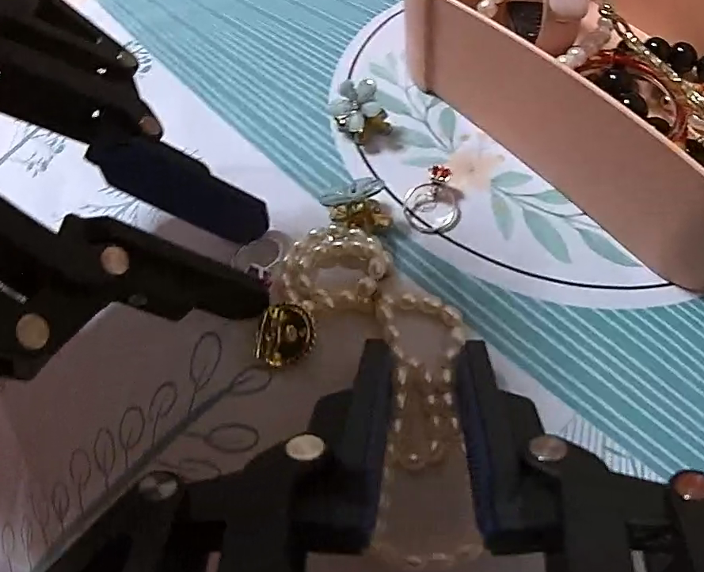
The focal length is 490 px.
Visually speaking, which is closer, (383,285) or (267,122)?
(383,285)

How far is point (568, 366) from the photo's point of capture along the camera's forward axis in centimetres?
12.8

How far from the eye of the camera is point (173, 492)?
72mm

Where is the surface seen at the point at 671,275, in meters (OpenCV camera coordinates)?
(0.102, -0.001, 0.132)

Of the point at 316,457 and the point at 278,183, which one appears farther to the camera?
the point at 278,183

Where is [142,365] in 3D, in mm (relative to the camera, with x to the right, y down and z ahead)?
(-67, 26, 144)

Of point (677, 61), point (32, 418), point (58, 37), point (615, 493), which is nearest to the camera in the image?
point (615, 493)

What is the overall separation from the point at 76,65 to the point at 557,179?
0.160 meters

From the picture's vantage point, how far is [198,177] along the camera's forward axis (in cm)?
13.4

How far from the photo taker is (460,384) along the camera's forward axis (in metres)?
0.108

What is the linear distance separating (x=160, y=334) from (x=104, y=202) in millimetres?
69

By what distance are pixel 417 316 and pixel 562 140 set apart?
72mm

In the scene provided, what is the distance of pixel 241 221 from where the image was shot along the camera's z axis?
0.494 feet

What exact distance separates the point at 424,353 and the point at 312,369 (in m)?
0.032

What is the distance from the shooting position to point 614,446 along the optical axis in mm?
115

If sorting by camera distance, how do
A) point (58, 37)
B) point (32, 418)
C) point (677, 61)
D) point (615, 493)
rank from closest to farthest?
point (615, 493) → point (58, 37) → point (32, 418) → point (677, 61)

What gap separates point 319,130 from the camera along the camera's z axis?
0.181 metres

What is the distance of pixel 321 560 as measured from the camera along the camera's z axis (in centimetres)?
11.3

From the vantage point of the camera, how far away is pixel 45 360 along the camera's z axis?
0.085 m

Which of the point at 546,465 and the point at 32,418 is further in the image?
the point at 32,418

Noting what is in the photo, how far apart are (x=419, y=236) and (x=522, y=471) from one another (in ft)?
0.300

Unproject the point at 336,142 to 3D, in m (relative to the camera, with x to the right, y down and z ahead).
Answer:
(-0.006, -0.054, 0.177)

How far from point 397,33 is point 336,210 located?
10.9 cm
